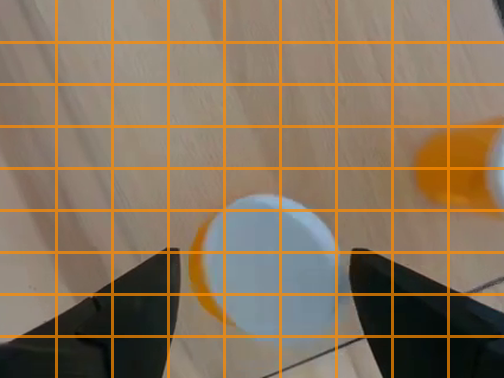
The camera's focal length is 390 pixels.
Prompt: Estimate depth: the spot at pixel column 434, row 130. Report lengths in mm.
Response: Approx. 189 mm.

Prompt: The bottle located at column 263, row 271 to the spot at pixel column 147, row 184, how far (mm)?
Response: Approx. 114 mm.

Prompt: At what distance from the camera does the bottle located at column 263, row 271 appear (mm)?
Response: Approx. 89 mm.

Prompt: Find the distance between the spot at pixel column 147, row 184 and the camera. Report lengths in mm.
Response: Approx. 187 mm.

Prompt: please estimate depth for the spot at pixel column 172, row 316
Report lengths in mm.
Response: Approx. 93 mm.

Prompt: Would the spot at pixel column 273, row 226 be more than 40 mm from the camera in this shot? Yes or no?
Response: Yes.

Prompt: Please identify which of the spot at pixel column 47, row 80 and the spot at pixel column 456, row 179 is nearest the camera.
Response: The spot at pixel column 456, row 179.

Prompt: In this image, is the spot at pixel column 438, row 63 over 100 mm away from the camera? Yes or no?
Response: Yes.

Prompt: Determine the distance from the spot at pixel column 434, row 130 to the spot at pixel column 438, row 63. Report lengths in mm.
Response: Approx. 32 mm.

